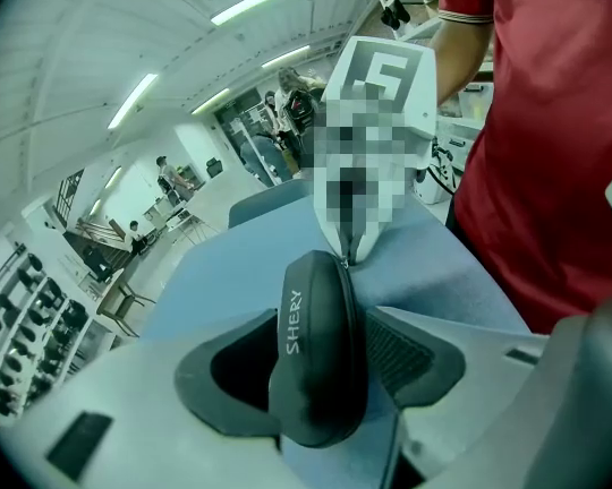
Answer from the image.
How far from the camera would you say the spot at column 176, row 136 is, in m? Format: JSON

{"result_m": 3.282}

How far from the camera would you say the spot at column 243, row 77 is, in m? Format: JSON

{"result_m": 3.120}

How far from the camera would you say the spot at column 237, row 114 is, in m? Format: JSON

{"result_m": 4.204}

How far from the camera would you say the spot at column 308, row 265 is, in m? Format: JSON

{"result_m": 0.122}

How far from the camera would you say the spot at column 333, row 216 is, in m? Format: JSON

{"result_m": 0.157}

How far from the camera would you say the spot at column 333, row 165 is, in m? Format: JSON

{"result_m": 0.148}

